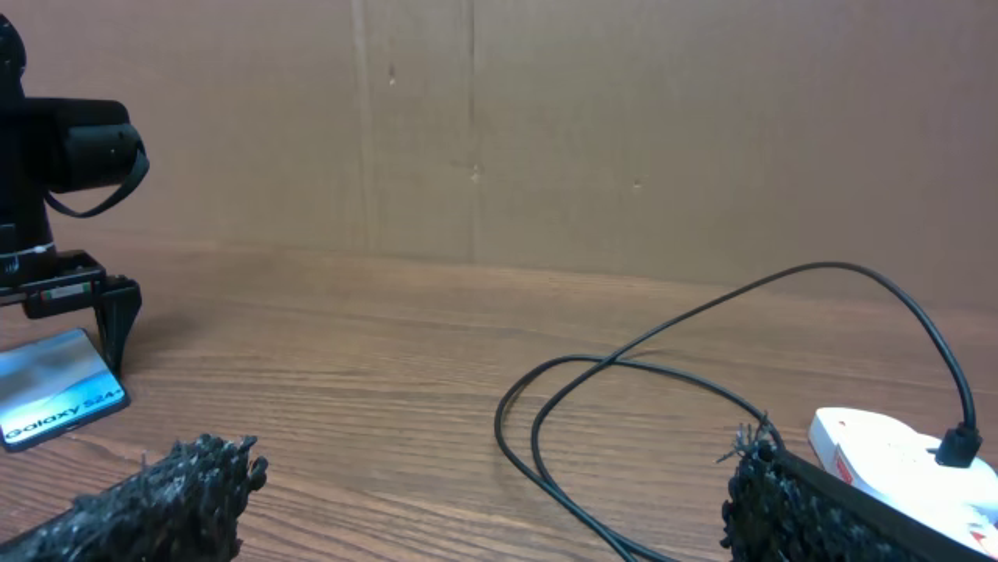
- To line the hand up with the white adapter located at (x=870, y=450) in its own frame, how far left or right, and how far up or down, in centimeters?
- 21.5 cm right; 13.8 cm down.
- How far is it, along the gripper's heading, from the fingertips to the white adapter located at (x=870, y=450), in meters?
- Approx. 0.151 m.
